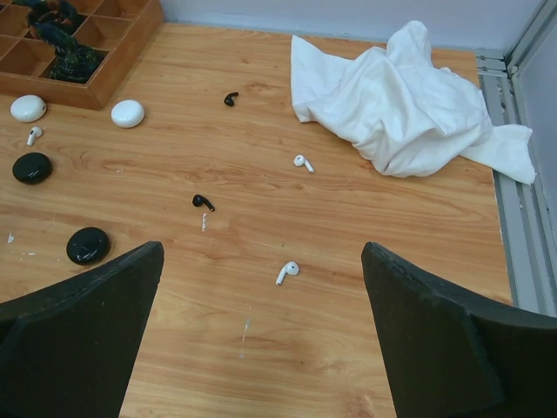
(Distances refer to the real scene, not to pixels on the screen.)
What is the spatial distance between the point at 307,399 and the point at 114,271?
0.989ft

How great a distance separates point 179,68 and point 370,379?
1.828ft

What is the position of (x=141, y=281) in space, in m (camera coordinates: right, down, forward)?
(-0.051, 0.028, 0.128)

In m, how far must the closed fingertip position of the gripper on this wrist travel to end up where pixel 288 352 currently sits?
0.254

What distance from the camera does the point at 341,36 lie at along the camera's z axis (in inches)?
25.44

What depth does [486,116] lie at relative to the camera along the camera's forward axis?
46.1 centimetres

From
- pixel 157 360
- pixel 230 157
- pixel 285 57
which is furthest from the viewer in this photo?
pixel 285 57

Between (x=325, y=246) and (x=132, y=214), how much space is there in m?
0.257

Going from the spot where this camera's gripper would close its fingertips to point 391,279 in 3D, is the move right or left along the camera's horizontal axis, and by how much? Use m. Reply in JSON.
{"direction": "right", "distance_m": 0.046}

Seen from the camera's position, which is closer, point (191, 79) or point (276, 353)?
point (276, 353)

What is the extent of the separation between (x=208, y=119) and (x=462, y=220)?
0.392m

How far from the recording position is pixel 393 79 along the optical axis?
1.382 ft

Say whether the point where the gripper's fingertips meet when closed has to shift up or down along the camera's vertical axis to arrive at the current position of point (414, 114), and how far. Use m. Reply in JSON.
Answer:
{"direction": "up", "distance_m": 0.128}

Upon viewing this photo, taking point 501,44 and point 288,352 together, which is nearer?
point 288,352

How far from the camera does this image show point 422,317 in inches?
3.60

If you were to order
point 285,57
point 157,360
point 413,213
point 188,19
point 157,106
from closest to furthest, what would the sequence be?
point 157,360 < point 413,213 < point 157,106 < point 285,57 < point 188,19

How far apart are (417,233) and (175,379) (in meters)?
0.328

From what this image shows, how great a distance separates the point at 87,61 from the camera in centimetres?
51.6

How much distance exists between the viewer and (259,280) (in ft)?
1.320

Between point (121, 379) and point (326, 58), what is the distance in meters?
0.588

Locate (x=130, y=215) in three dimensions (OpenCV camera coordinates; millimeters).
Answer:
(-195, 12, 450)

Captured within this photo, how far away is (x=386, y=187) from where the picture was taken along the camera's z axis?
0.461m

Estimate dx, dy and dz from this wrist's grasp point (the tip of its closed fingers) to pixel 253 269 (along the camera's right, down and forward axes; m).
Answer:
(-0.020, 0.056, 0.260)

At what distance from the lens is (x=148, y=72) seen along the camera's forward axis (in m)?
0.591

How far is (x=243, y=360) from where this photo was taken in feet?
1.179

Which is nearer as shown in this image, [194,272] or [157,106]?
[194,272]

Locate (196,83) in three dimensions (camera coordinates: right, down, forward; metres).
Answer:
(-0.136, -0.210, 0.574)
